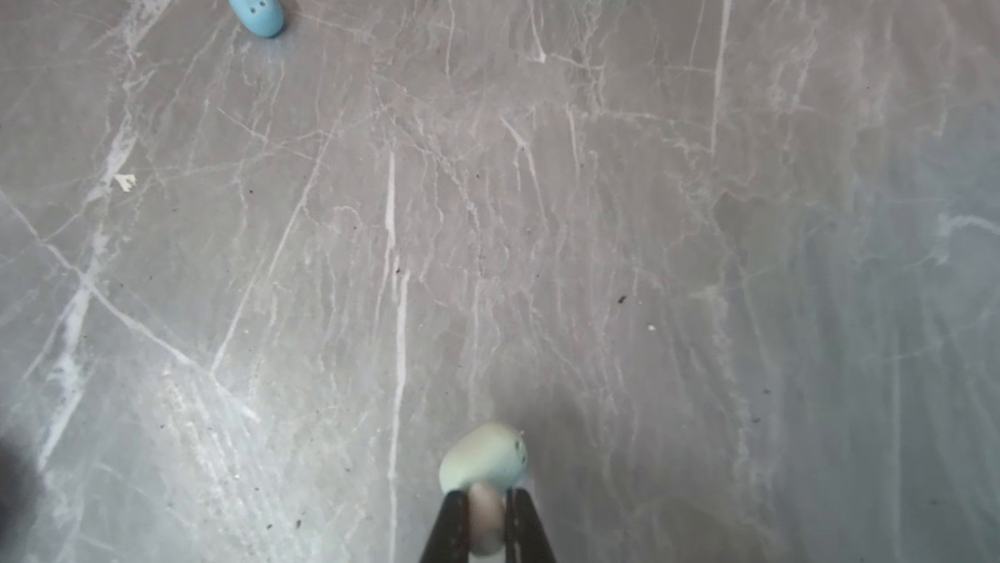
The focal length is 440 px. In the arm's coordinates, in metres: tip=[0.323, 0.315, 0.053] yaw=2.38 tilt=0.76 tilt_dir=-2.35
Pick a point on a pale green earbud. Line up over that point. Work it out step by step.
Pale green earbud: pixel (485, 457)
Where the gripper would land: (481, 510)
Gap right in the picture ~ 0.001 m
Gap up in the picture ~ 0.009 m
Picture right, in the arm's axes = (cos(yaw), sin(yaw)) = (cos(2.38), sin(2.38)) = (-0.724, 0.690)
Picture up, in the arm's axes = (-sin(yaw), cos(yaw)) = (-0.690, -0.724)
Move = gap right * picture right + gap up * picture up = 0.001 * (-0.724, 0.690) + 0.009 * (-0.690, -0.724) = (-0.007, -0.006) m
New position = tip + move = (0.323, 0.315) + (-0.007, -0.006) = (0.316, 0.309) m
Distance to move = sqrt((-0.007)**2 + (-0.006)**2) = 0.009 m
Lined up before moving (within 0.02 m)? 0.009 < 0.02, so yes
